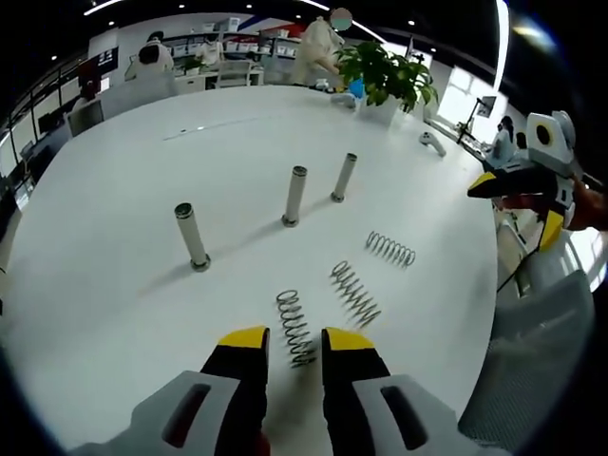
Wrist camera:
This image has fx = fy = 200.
The spot at pixel x=150, y=311 further away than the spot at pixel x=168, y=168?

no

The spot at pixel x=184, y=264 further away than the spot at pixel x=305, y=225?

no

The spot at pixel x=197, y=204 further away than the spot at pixel x=268, y=306?

yes

What distance is there between the spot at pixel x=150, y=311 and the spot at pixel x=324, y=293 (mm)? Don't use digits.

one hundred thirty-six millimetres

Give the depth of the spot at pixel x=324, y=293 relative to the camera. Report lengths in mm. Don't use digits.

one hundred fifty millimetres

